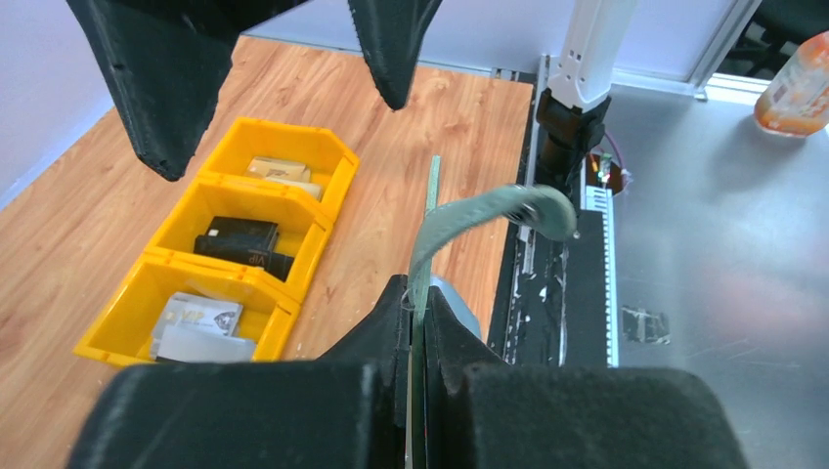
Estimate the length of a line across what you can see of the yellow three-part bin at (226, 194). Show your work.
Real size ≈ 19.7 cm
Edge pixels: (167, 217), (299, 309)
Apparent size = √((299 - 167)² + (309 - 217)²) = 161 px
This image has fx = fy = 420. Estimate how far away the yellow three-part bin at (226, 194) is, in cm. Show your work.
Distance from the camera = focal length × real size / apparent size = 420 × 19.7 / 161 = 51.4 cm
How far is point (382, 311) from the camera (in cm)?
11.5
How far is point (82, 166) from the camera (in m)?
0.646
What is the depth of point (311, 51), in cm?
83.5
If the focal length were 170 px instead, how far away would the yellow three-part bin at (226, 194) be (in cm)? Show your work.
Distance from the camera = focal length × real size / apparent size = 170 × 19.7 / 161 = 20.8 cm
